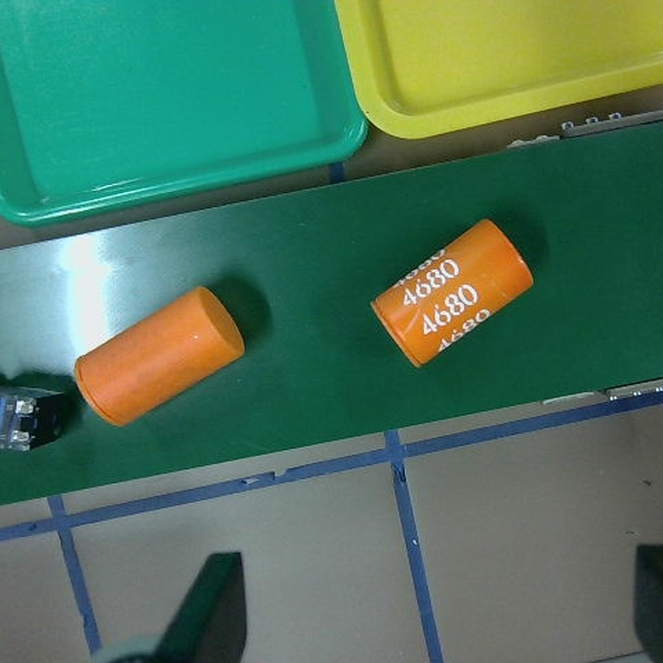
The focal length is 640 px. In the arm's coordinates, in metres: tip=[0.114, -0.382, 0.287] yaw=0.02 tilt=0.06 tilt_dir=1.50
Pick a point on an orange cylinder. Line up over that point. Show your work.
Orange cylinder: pixel (189, 337)
Spot straight below the gripper: (407, 411)
Gap right in the picture ≈ -0.120 m
Gap up in the picture ≈ 0.047 m
Picture right, in the arm's axes = (cos(yaw), sin(yaw)) = (cos(0.02), sin(0.02)) = (1.000, 0.020)
Picture up, in the arm's axes = (-sin(yaw), cos(yaw)) = (-0.020, 1.000)
Move = gap right · picture right + gap up · picture up = -0.120 · (1.000, 0.020) + 0.047 · (-0.020, 1.000) = (-0.121, 0.045) m
Target = tip + move = (0.114, -0.382) + (-0.121, 0.045) = (-0.007, -0.337) m
Distance to move = √((-0.121)² + 0.045²) = 0.129 m
Lined up already (within 0.02 m)? 0.129 ≥ 0.02, so no
